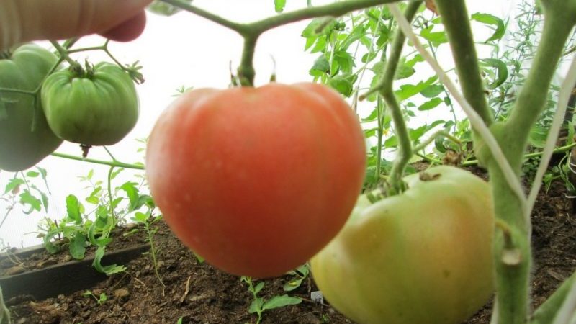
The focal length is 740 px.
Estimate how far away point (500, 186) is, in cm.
37.4
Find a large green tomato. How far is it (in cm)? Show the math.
Pixel: (91, 104)
Edges: (42, 102), (138, 107)
Size in pixels = √((138 - 42)² + (107 - 102)²) = 96 px
Actual size ≈ 7.2 cm
Depth = focal length · actual size / size in pixels = 740 · 7.2 / 96 = 55.5 cm
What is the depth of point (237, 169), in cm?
31.6
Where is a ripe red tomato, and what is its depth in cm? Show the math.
Pixel: (256, 174)
Edges: (150, 185), (364, 161)
Size in pixels = √((364 - 150)² + (185 - 161)²) = 215 px
Actual size ≈ 9.4 cm
Depth = focal length · actual size / size in pixels = 740 · 9.4 / 215 = 32.4 cm
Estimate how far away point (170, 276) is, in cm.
78.8
